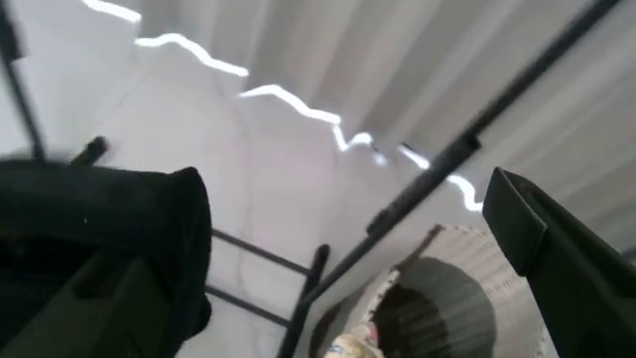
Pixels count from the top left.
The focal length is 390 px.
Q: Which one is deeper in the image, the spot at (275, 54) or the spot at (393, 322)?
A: spot at (275, 54)
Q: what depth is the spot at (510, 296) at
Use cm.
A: 91.0
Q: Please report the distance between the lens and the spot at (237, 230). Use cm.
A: 113.0
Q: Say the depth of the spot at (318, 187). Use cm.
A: 131.6
